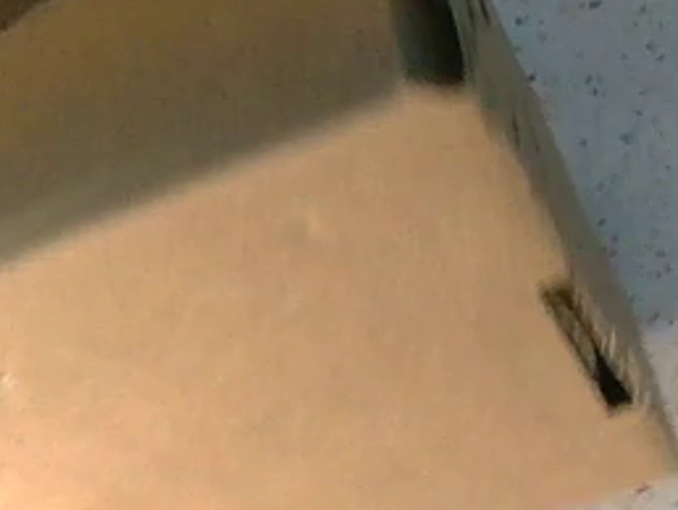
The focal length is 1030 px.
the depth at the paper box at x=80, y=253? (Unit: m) I'd say 0.144 metres.
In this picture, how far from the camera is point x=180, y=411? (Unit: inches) That's 7.3 inches.
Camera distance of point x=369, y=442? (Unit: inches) Roughly 8.1 inches from the viewpoint.
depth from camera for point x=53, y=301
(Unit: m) Looks like 0.151 metres.
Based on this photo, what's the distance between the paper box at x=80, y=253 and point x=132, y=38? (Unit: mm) 31 millimetres
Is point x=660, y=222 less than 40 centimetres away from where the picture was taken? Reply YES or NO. YES.
